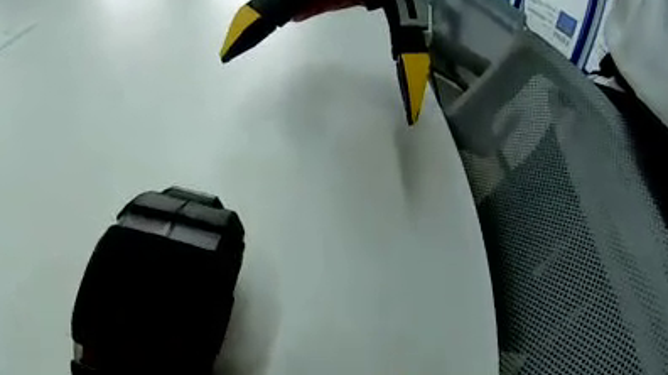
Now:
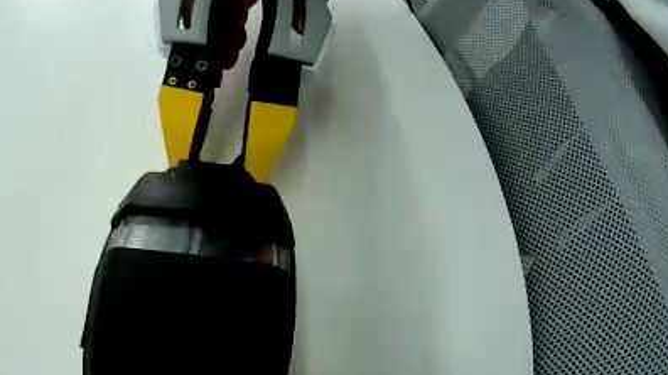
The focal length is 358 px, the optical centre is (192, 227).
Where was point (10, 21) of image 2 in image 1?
[89, 54]
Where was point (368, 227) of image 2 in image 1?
[355, 272]
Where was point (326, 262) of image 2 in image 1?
[311, 294]
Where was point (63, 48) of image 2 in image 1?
[130, 87]
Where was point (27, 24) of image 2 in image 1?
[103, 61]
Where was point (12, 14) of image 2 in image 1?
[91, 49]
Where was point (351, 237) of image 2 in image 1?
[338, 278]
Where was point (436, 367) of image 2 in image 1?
out of view
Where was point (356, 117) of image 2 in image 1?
[366, 182]
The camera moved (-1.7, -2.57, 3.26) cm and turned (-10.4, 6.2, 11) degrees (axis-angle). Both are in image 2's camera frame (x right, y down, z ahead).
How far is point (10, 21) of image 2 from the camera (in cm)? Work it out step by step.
Same point in image 1: (89, 54)
Lens distortion: too large to triangulate
Depth by eye ~ 27.8 cm
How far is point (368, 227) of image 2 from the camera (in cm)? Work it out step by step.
Same point in image 1: (355, 272)
Lens distortion: too large to triangulate
Depth by eye ~ 17.0 cm
